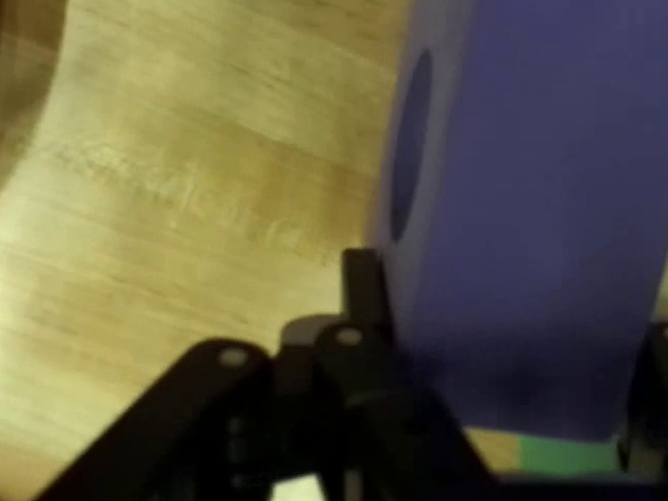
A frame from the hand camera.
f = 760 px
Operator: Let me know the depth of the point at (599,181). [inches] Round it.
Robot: Approximately 4 in.
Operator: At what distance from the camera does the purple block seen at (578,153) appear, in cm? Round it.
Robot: Maybe 11 cm.
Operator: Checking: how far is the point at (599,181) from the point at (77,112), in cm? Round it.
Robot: They're about 13 cm apart.
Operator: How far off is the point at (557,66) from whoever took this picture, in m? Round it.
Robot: It's 0.11 m away.
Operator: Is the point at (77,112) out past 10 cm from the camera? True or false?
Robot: true
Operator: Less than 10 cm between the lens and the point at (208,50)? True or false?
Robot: false
